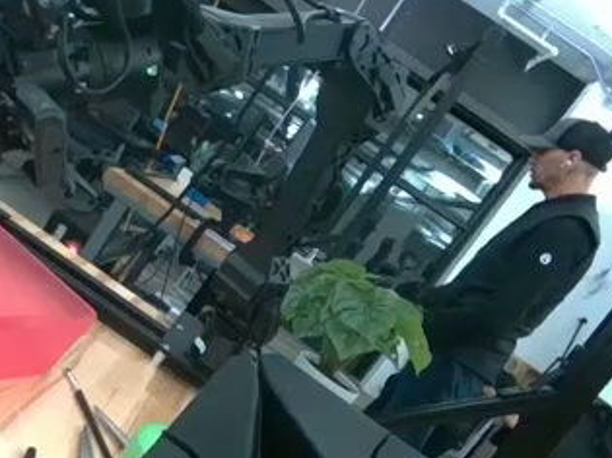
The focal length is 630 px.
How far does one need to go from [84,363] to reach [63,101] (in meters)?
0.30

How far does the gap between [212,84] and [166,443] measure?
45.5 centimetres

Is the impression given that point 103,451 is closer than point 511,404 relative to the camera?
Yes

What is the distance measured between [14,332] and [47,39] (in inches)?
8.47

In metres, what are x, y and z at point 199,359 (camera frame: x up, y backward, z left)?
(-0.160, -0.749, 0.131)

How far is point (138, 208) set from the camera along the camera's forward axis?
2.08 m

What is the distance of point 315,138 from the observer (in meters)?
0.71

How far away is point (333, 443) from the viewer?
0.236 ft

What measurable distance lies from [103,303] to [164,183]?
1.56 meters

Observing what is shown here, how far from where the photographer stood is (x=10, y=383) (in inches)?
18.81

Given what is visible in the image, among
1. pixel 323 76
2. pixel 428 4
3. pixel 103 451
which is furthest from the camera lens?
pixel 428 4

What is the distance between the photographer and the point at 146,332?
0.75m

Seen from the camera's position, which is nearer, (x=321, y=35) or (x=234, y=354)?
(x=321, y=35)

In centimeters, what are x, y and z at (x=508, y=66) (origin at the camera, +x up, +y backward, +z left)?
(113.8, -480.4, -139.7)

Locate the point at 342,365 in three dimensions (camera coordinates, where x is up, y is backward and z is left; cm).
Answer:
(-17.5, -81.1, -4.4)

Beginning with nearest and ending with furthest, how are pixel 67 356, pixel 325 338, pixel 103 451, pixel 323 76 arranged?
1. pixel 103 451
2. pixel 67 356
3. pixel 323 76
4. pixel 325 338

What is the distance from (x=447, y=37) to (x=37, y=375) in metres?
4.60

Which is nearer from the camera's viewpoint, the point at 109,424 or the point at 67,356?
the point at 109,424

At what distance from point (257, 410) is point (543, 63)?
5.13m

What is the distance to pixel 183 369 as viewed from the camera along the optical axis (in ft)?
2.42

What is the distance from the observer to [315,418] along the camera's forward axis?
0.08 meters

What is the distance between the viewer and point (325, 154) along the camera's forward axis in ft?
2.34

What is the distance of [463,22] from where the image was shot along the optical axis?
4.71 meters
